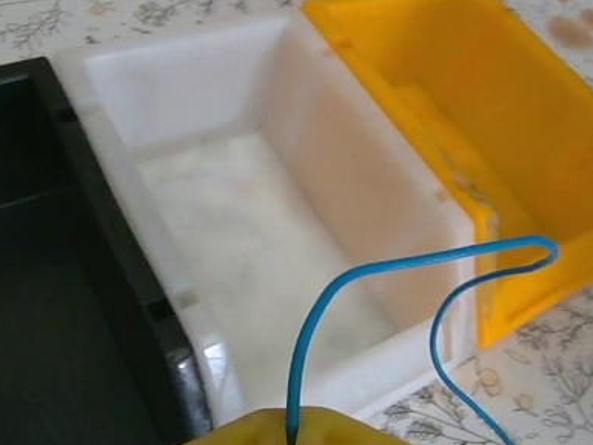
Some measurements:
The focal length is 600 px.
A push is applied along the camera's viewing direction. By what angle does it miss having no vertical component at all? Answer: ~54 deg
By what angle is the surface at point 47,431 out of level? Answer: ~0 deg
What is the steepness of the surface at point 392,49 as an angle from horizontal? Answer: ~90 deg
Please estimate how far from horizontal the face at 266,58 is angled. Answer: ~89 deg
